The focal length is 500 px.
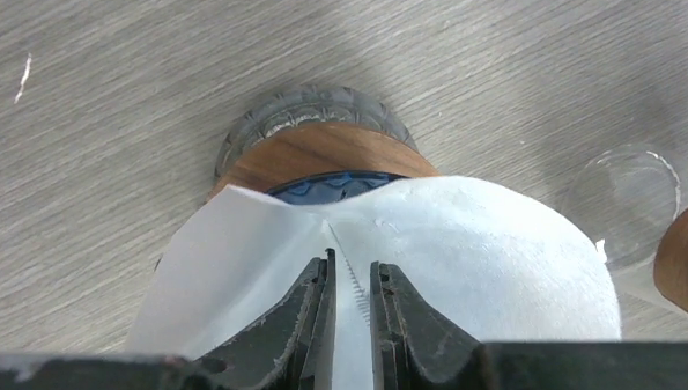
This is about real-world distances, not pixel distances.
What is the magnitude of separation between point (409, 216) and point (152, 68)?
0.572 feet

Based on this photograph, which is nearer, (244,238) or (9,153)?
(244,238)

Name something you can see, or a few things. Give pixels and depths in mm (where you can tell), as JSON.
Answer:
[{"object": "dripper", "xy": [319, 149]}, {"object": "white coffee filter", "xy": [476, 251], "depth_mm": 148}]

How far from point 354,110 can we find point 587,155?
0.155m

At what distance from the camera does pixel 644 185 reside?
306 millimetres

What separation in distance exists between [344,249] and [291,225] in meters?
0.018

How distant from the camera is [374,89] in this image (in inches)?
10.71

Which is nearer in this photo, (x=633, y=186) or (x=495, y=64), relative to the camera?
(x=495, y=64)

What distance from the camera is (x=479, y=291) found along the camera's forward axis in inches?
5.73

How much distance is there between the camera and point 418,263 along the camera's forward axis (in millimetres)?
147

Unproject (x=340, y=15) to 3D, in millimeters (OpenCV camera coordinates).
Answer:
(-2, -93, 260)

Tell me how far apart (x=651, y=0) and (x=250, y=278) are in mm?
270

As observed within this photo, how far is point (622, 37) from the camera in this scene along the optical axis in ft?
0.914

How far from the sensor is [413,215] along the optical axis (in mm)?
150

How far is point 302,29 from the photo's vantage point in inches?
10.24

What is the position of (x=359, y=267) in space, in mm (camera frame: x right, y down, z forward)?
(5, 22, 149)

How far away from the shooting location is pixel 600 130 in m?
0.293

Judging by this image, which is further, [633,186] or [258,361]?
[633,186]
